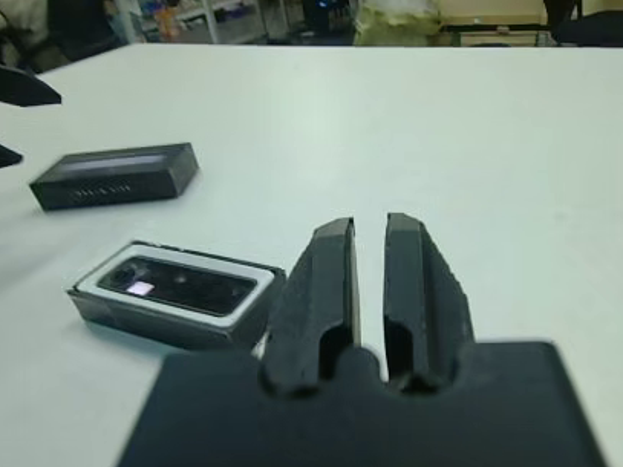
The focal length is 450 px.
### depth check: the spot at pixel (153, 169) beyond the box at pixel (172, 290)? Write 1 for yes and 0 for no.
1

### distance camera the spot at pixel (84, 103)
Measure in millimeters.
Depth: 651 millimeters.

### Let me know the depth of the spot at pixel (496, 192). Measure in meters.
Maybe 0.307 meters.

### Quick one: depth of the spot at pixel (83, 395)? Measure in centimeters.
Approximately 22.2 centimeters.

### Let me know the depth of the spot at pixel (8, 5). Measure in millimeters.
I'd say 1953 millimeters.

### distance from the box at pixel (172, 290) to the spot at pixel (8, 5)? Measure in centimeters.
They're about 224.0 centimeters apart.

